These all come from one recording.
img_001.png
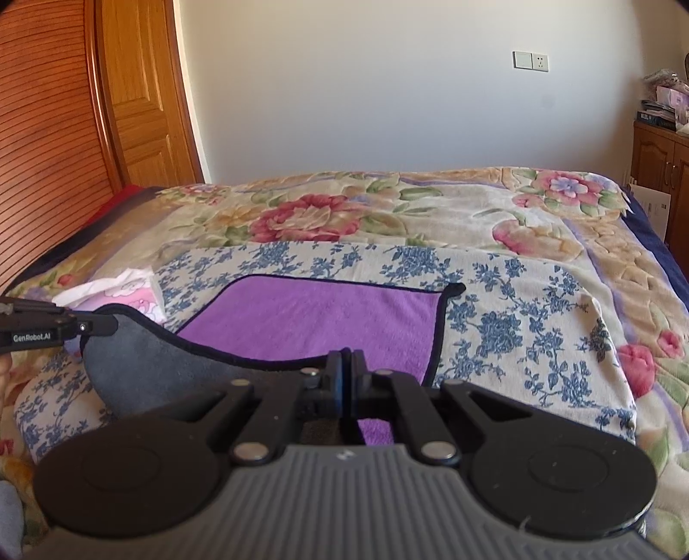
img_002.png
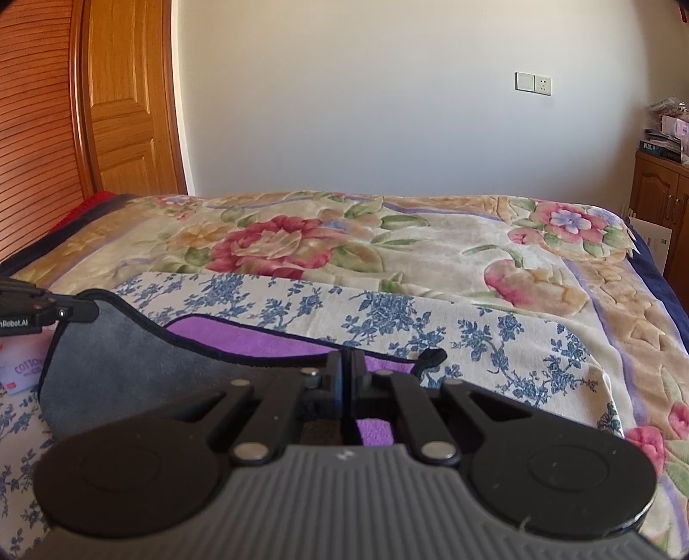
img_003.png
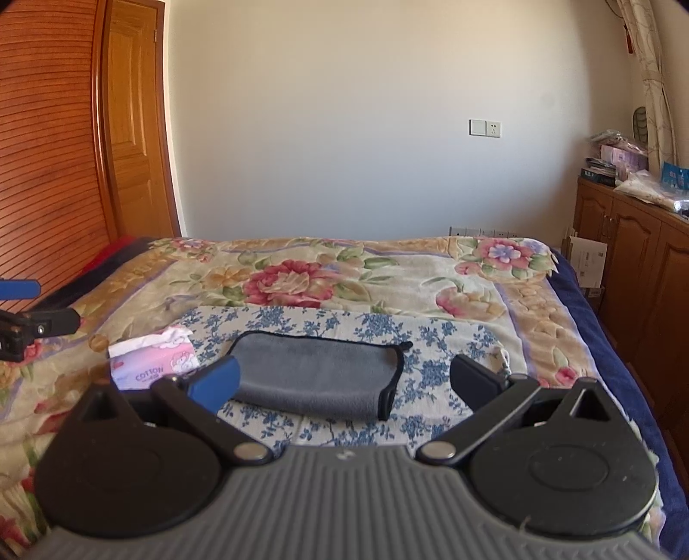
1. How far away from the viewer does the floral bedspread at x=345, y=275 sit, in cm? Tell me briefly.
Approximately 87.7 cm.
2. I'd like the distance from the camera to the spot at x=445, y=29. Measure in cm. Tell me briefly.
Its depth is about 122.5 cm.
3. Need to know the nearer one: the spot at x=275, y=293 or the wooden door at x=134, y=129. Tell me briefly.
The spot at x=275, y=293 is nearer.
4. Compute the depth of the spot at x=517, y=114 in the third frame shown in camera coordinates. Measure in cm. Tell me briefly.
The depth is 134.7 cm.
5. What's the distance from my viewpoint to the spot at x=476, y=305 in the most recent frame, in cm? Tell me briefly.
Close to 68.4 cm.
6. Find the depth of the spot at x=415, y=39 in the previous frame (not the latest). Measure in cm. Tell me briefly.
The camera is 109.8 cm from the spot at x=415, y=39 in the previous frame (not the latest).
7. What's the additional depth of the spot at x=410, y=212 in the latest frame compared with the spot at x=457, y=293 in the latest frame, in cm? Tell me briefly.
98.1 cm behind.
